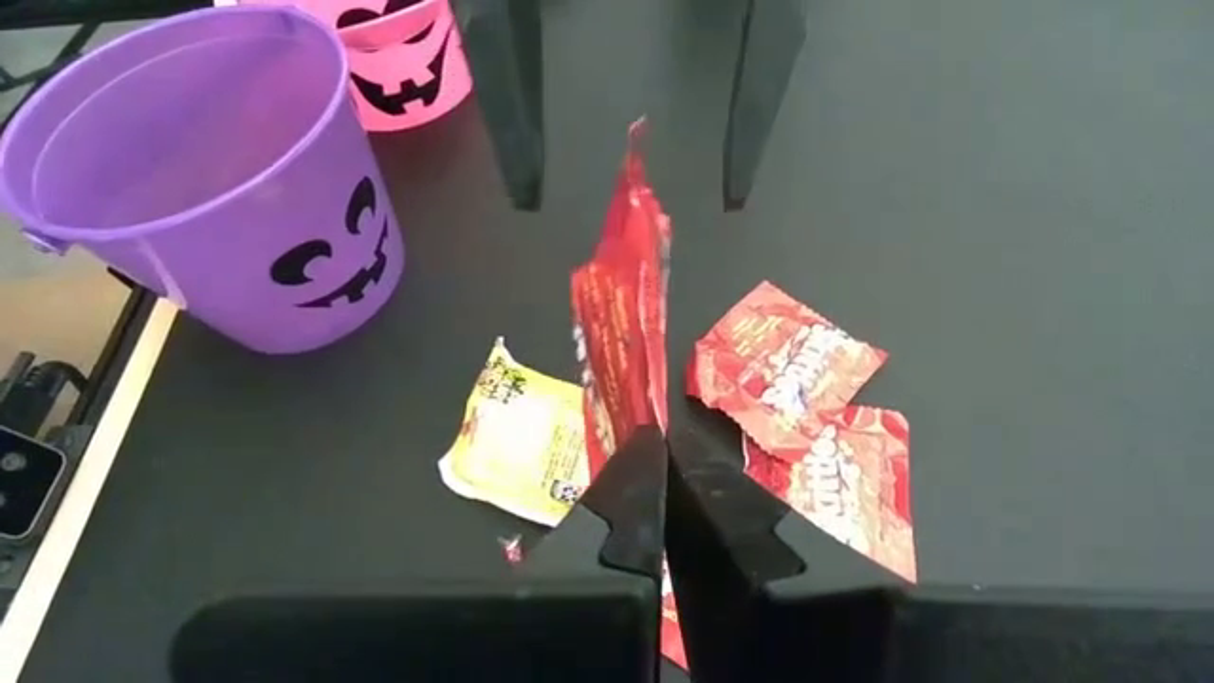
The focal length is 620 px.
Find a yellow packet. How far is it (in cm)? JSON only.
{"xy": [513, 465], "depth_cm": 26.8}
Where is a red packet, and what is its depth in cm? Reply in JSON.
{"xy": [782, 369], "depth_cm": 28.9}
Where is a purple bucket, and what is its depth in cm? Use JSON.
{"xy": [186, 162], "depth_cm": 32.4}
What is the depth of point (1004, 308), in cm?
30.3
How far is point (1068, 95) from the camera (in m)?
0.375
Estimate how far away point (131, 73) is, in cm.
29.2
